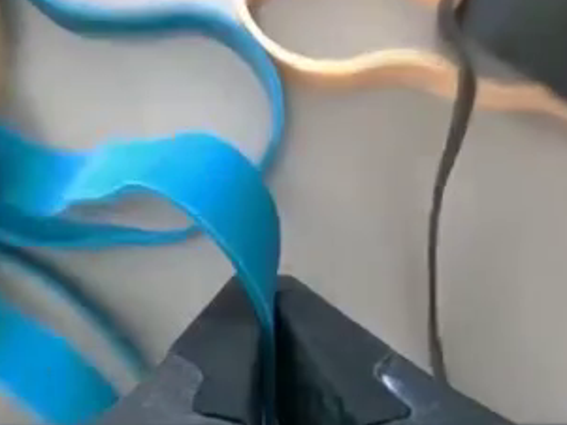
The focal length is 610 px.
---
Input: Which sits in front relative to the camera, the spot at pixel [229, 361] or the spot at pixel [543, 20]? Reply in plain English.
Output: Of the spot at pixel [229, 361] and the spot at pixel [543, 20], the lower depth value goes to the spot at pixel [229, 361].
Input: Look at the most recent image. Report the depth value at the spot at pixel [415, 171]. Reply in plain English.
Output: Relative to the camera, the spot at pixel [415, 171] sits at a depth of 0.160 metres.
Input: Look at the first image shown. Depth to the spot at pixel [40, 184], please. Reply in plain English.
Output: The range from the camera to the spot at pixel [40, 184] is 0.140 metres.
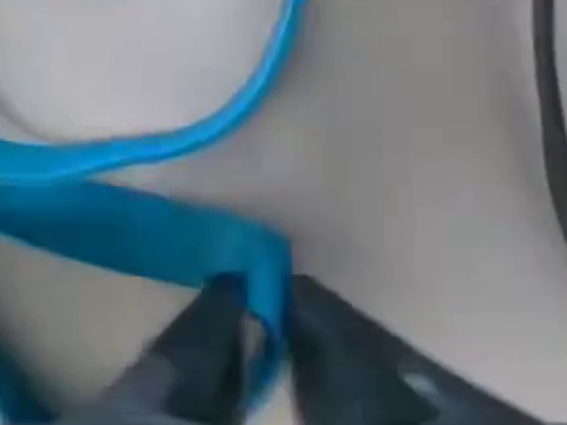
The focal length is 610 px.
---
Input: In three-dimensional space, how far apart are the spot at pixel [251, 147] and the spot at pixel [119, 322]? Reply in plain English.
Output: A string stretched from the spot at pixel [251, 147] to the spot at pixel [119, 322] would measure 0.041 metres.
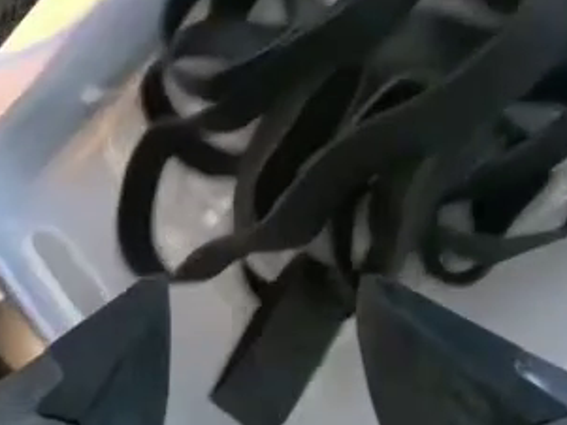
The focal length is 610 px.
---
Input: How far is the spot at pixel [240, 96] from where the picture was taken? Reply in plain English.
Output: In camera coordinates, the spot at pixel [240, 96] has a depth of 0.178 metres.
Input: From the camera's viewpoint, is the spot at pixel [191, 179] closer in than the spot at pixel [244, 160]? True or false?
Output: false
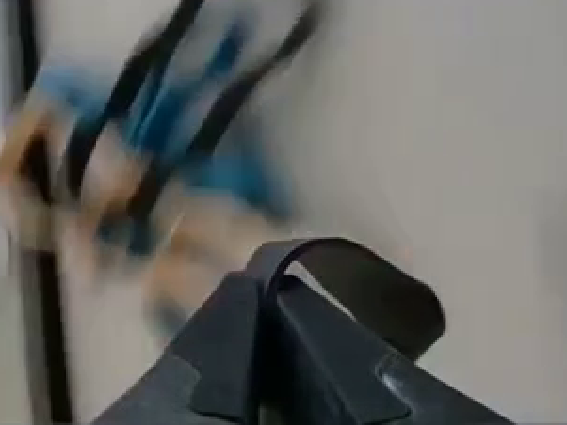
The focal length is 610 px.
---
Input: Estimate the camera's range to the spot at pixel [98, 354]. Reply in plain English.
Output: The spot at pixel [98, 354] is at a depth of 0.331 metres.
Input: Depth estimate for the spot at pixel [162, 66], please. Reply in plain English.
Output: The camera sees the spot at pixel [162, 66] at a depth of 0.280 metres.
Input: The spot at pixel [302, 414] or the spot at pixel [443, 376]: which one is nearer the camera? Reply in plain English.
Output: Of the spot at pixel [302, 414] and the spot at pixel [443, 376], the one in front from the camera's view is the spot at pixel [302, 414].
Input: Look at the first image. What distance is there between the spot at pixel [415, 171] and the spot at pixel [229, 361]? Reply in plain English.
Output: As the crow flies, the spot at pixel [415, 171] to the spot at pixel [229, 361] is 0.100 metres.
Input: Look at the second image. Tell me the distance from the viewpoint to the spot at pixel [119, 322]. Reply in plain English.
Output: From where the picture was taken, the spot at pixel [119, 322] is about 0.112 metres away.
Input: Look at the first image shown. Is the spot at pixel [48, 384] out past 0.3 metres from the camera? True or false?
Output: false
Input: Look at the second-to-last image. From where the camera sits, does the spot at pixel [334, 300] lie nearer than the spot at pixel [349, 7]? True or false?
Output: false
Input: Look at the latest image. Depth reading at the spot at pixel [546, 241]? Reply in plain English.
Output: The range from the camera to the spot at pixel [546, 241] is 0.201 metres.
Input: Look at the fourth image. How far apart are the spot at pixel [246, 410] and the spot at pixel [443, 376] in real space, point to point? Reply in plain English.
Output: The real-world distance between the spot at pixel [246, 410] and the spot at pixel [443, 376] is approximately 0.173 metres.
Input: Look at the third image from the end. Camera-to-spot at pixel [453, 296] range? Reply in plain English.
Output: From the look of it, the spot at pixel [453, 296] is 0.117 metres from the camera.
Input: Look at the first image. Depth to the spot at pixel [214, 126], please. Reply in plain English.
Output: The camera sees the spot at pixel [214, 126] at a depth of 0.156 metres.
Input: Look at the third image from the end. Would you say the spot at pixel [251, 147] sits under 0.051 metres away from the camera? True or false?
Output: false
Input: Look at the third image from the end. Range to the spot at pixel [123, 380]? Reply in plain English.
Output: The distance from the camera to the spot at pixel [123, 380] is 0.066 metres.
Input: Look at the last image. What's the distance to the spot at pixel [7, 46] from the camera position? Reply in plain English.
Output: The distance between the lens and the spot at pixel [7, 46] is 0.355 metres.
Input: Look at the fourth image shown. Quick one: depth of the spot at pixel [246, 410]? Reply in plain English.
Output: The spot at pixel [246, 410] has a depth from the camera of 0.062 metres.
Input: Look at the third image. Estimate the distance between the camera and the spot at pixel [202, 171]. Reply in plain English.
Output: From the lens, the spot at pixel [202, 171] is about 0.204 metres away.
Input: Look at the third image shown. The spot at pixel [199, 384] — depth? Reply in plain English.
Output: The spot at pixel [199, 384] has a depth from the camera of 0.222 metres.
